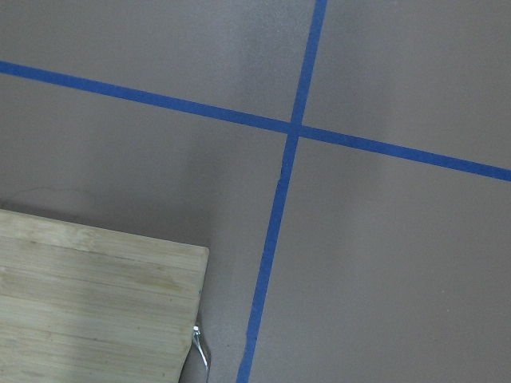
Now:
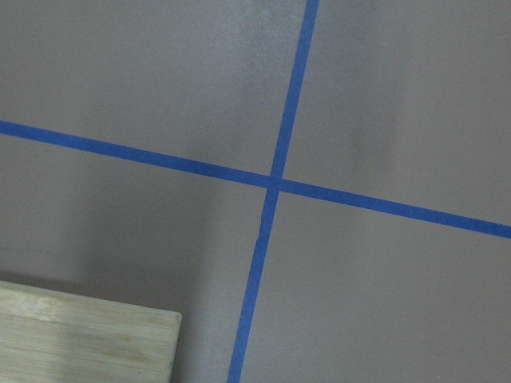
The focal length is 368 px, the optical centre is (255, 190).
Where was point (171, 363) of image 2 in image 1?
[200, 291]
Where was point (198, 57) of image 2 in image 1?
[223, 12]
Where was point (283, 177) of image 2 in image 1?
[303, 124]
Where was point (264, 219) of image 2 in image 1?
[285, 162]
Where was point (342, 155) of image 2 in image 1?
[357, 103]
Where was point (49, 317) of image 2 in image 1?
[87, 248]
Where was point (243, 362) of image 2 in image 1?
[266, 295]
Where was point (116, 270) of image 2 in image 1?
[147, 208]
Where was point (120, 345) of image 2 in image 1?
[153, 274]
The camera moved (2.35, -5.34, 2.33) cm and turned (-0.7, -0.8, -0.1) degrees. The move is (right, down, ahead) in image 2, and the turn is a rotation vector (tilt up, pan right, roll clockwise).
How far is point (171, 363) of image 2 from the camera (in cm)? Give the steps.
In image 1: (200, 291)
Lens distortion: small
With the camera's turn undone = (200, 291) rotated by (0.7, 0.8, 0.1) degrees = (205, 286)
Parallax in y = 286 − 363 = -77 px
Pixels from centre = 286 − 190 = 96 px
Depth = (focal length × move down − pixels from centre × move ahead) ÷ parallax = (368 × (-5.34) − 96 × 2.33) ÷ (-77) = (-1965.12 − 223.68) ÷ (-77) = -2188.8 ÷ (-77) = 28.4 cm
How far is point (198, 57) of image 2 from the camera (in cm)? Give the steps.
In image 1: (223, 12)
Lens distortion: small
With the camera's turn undone = (223, 12) rotated by (0.7, 0.8, 0.1) degrees = (228, 7)
Parallax in y = 7 − 57 = -50 px
Pixels from centre = 7 − 190 = -183 px
Depth = (focal length × move down − pixels from centre × move ahead) ÷ parallax = (368 × (-5.34) − (-183) × 2.33) ÷ (-50) = (-1965.12 − (-426.39)) ÷ (-50) = -1538.73 ÷ (-50) = 30.8 cm
